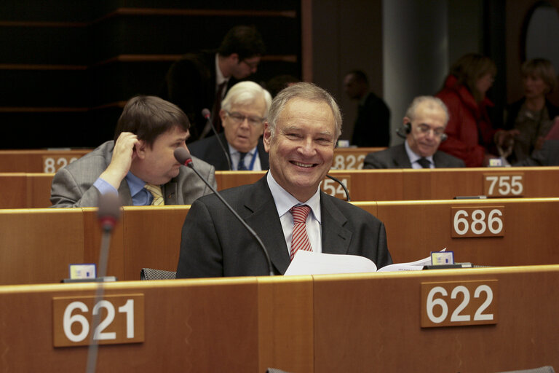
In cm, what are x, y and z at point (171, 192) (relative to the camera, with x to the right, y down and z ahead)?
(-45, 3, 613)

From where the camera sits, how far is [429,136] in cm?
923

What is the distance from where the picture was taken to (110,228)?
6.40 feet

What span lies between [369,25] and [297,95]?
42.4ft

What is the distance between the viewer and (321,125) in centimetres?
441

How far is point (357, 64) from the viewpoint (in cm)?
1689

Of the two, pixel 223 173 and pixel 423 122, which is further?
pixel 423 122

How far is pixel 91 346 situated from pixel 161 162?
3213 millimetres

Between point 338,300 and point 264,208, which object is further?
point 264,208

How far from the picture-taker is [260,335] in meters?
2.84

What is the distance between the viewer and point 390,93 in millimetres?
17500

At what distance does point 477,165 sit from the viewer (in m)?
11.5

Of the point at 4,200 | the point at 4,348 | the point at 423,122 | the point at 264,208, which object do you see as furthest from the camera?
the point at 423,122

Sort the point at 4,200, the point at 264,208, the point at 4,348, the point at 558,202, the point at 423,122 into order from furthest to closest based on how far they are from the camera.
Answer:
the point at 423,122 → the point at 4,200 → the point at 558,202 → the point at 264,208 → the point at 4,348

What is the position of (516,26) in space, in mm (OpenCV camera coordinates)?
(2589, -1746, 16062)

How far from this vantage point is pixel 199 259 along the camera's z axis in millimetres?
4004

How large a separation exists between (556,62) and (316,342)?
13225mm

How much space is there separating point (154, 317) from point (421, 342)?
1.86 ft

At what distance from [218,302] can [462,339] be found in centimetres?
54

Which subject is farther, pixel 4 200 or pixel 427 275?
pixel 4 200

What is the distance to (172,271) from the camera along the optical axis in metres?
5.16

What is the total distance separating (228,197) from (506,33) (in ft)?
40.3

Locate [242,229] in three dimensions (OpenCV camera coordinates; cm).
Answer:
(-10, 12, 410)
